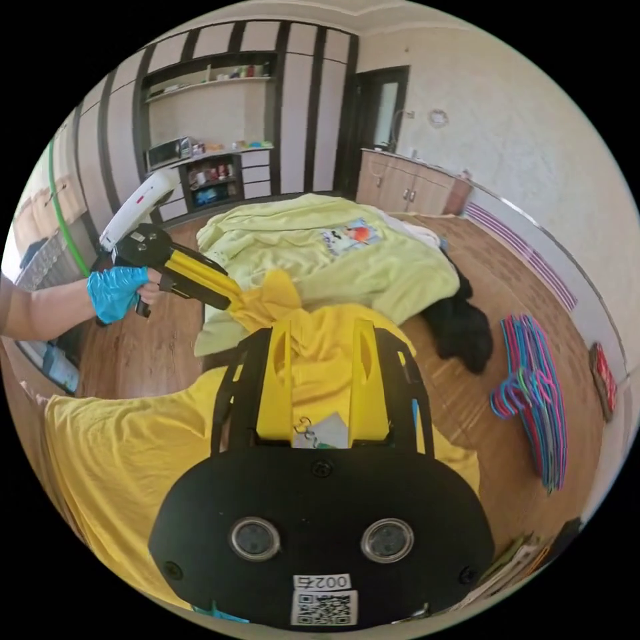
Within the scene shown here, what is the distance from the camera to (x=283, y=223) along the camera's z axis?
1.741 ft

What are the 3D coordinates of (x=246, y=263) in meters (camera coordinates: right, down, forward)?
(-0.172, -0.138, 0.390)

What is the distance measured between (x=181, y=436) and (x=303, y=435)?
191 millimetres

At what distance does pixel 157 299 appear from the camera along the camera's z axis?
1.14m

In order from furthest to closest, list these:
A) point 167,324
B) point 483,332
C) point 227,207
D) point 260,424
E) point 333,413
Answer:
point 227,207, point 167,324, point 483,332, point 333,413, point 260,424

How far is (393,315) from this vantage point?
1.097 ft

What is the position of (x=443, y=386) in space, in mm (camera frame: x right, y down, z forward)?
(237, 122, 311)

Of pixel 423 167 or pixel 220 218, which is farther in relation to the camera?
pixel 423 167

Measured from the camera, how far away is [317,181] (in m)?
2.52

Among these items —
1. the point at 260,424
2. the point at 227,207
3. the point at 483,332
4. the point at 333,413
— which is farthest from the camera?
the point at 227,207

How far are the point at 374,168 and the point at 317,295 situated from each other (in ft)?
6.98

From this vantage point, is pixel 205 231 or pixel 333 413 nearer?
pixel 333 413

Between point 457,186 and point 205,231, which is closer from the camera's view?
point 205,231

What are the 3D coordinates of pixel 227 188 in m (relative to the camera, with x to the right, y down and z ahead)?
(-1.393, -1.973, 2.098)

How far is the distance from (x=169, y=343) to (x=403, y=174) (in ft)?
7.75

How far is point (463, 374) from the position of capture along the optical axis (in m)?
0.33

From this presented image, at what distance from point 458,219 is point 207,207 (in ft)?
9.94

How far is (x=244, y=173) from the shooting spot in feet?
6.44

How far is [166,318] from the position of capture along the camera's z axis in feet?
3.42

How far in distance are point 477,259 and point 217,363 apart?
1145mm

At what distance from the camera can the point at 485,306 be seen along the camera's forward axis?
49.6cm

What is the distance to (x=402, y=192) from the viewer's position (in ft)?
4.84

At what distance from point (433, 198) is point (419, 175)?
26.5cm
